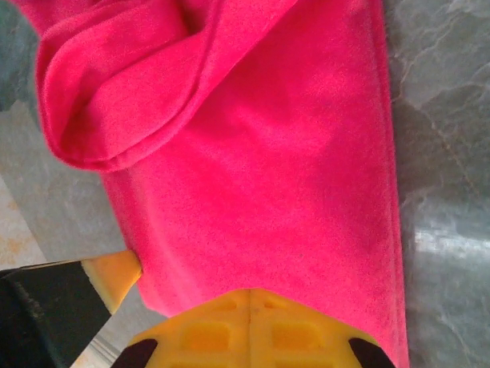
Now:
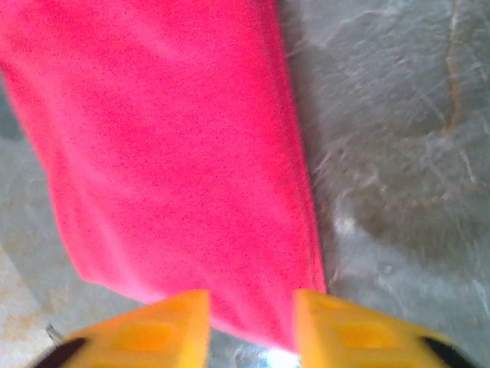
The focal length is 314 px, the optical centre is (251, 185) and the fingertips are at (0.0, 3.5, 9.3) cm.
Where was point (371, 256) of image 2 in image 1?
[438, 296]
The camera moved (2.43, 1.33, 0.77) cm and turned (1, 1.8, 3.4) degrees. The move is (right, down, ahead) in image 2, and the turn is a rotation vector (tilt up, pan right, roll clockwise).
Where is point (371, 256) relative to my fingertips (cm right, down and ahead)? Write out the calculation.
Match in image 1: (438, 296)
Lens distortion: small
Without the rotation = (438, 296) rotated by (-1, -1.8, -3.4) degrees = (432, 289)
Disparity in x = 432 − 371 = 61 px
Pixels from centre = 432 − 251 = 181 px
Depth = (focal length × move right − pixels from centre × move ahead) / disparity = (314 × 2.43 − 181 × 0.77) / 61 = (763.02 − 139.37) / 61 = 623.65 / 61 = 10.2 cm
Right of the camera = (x − centre x) × depth / focal length = (371 − 251) × 10.2 / 314 = 3.9 cm
Down from the camera = (y − centre y) × depth / focal length = (256 − 185) × 10.2 / 314 = 2.3 cm
From the fingertips = (right, down, depth) − fingertips = (3.9, 2.3, 10.2) − (0.0, 3.5, 9.3) = (3.9, -1.2, 0.9) cm
Between the fingers? maybe
